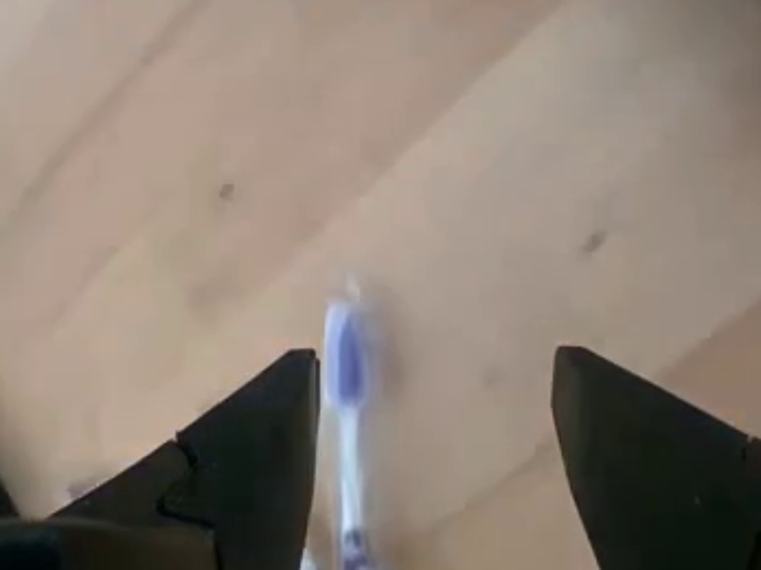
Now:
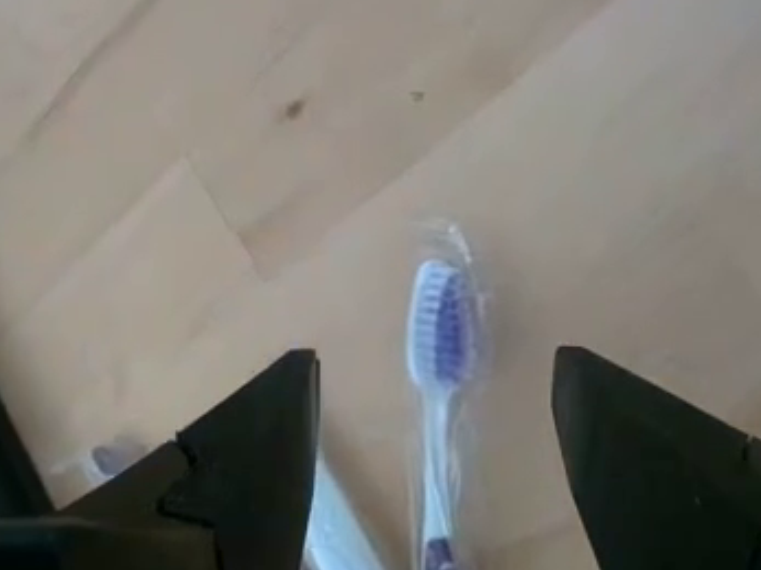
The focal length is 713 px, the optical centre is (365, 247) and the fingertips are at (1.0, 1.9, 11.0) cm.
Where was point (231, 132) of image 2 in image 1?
[176, 212]
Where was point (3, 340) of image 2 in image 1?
out of view
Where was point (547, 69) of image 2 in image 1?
[418, 151]
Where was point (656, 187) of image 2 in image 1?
[502, 239]
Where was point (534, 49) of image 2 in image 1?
[407, 136]
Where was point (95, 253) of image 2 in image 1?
[68, 318]
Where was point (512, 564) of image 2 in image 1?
[413, 547]
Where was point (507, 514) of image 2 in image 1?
[407, 507]
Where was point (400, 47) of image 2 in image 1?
[306, 138]
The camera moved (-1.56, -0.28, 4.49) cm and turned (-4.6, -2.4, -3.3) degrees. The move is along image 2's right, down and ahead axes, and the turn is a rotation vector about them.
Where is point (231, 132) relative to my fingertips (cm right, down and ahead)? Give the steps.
Same point in image 1: (176, 212)
Lens distortion: small
Corrected for the turn = (176, 212) rotated by (4.6, 2.4, 3.3) degrees = (210, 145)
Shift in x = 210 - 231 = -21 px
Pixels from centre = 210 - 365 = -155 px
Depth = (focal length * move right - pixels from centre * move ahead) / shift = (713 * (-1.56) - (-155) * 4.49) / (-21) = (-1112.28 - (-695.95)) / (-21) = -416.33 / (-21) = 19.8 cm
Right of the camera = (x - centre x) * depth / focal length = (231 - 365) * 19.8 / 713 = -3.7 cm
Down from the camera = (y - centre y) * depth / focal length = (132 - 247) * 19.8 / 713 = -3.2 cm
From the fingertips = (right, down, depth) - fingertips = (-3.7, -3.2, 19.8) - (1.0, 1.9, 11.0) = (-4.7, -5.1, 8.8) cm
Would the fingertips close on that exact spot? no
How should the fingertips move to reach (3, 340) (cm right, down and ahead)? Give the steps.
Same point in image 1: out of view, so can't triangulate
Depth ≈ 23.6 cm
Right of the camera = (x - centre x) * depth / focal length = (3 - 365) * 23.6 / 713 = -12.0 cm
Down from the camera = (y - centre y) * depth / focal length = (340 - 247) * 23.6 / 713 = 3.1 cm
From the fingertips = (right, down, depth) - fingertips = (-12.0, 3.1, 23.6) - (1.0, 1.9, 11.0) = (-13.0, 1.2, 12.6) cm
Would the fingertips close on that exact spot? no
